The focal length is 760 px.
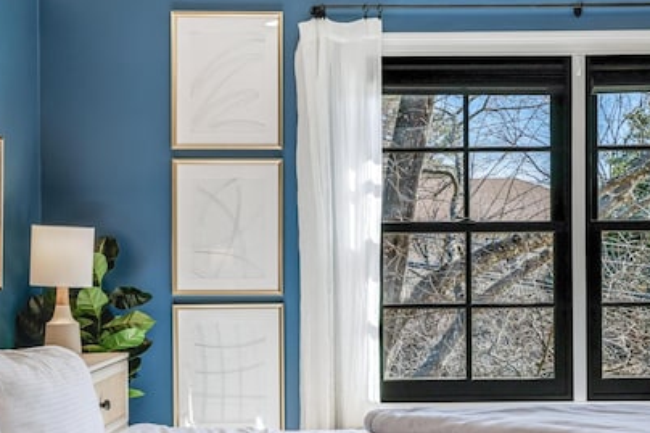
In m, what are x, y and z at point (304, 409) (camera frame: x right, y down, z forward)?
(-0.09, 0.84, 3.28)

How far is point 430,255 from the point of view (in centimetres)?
349

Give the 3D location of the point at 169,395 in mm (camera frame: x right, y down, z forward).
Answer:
(-693, 802, 3450)

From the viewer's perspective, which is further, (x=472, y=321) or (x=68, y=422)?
(x=472, y=321)

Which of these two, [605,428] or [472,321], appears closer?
[605,428]

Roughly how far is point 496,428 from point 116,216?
2151 mm

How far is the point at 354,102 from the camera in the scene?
333 centimetres

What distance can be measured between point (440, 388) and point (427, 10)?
171 centimetres

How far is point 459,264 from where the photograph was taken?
3.47 m

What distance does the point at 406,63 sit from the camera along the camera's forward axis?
137 inches

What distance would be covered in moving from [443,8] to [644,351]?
1.80 m

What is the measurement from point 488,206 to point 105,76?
1.84 metres

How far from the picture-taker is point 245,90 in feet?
11.4

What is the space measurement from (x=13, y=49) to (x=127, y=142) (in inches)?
23.0

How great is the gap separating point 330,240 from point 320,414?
749 millimetres

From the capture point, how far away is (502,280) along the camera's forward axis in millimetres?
3450

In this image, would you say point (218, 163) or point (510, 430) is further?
point (218, 163)

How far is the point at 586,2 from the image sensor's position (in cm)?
337

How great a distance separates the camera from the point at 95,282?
335 centimetres

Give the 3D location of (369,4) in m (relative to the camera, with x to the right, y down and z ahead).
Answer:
(0.20, -0.95, 3.46)

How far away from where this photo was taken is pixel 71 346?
2.92 meters
